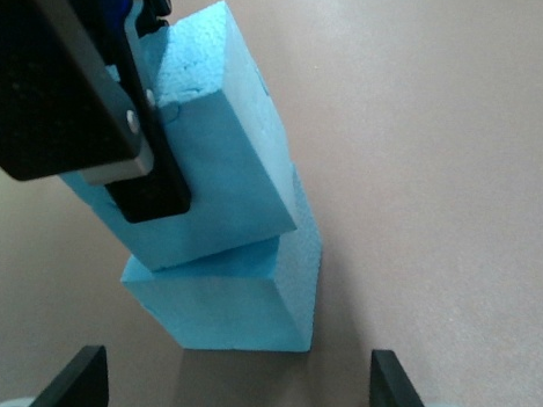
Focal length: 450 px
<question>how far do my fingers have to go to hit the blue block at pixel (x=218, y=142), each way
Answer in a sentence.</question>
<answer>I'd say 0.5 centimeters left, 7.9 centimeters up and 2.9 centimeters back.</answer>
